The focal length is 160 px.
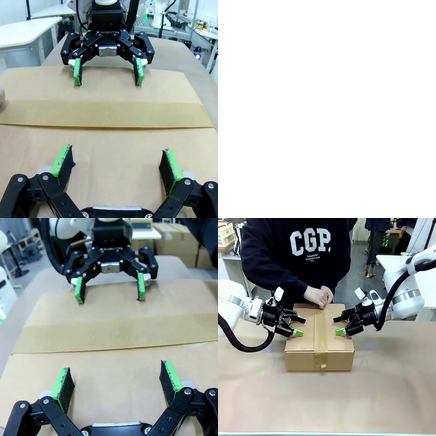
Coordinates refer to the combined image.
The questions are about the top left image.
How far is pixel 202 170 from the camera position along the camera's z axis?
0.134 metres

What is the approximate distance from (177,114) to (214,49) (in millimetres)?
1759

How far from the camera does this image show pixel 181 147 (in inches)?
6.07

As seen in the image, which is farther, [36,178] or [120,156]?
[120,156]

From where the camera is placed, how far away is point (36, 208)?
4.16 inches

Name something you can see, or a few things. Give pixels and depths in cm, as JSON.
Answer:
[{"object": "lid", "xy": [96, 136], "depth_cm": 16.5}]

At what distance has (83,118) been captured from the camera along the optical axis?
0.622ft

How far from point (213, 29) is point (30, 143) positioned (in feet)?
6.834

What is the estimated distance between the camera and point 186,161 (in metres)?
0.142

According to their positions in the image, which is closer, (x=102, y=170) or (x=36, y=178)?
(x=36, y=178)

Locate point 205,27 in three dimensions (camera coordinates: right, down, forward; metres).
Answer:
(1.106, -0.927, 1.493)

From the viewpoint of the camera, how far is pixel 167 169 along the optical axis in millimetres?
115

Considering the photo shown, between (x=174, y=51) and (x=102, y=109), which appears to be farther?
(x=174, y=51)

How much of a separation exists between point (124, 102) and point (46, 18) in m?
1.254

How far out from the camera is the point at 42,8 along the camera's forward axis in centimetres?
193.9

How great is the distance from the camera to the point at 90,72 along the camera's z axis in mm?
273

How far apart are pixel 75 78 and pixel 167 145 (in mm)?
156

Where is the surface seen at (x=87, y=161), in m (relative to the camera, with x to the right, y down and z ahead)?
(-0.019, 0.048, 0.143)
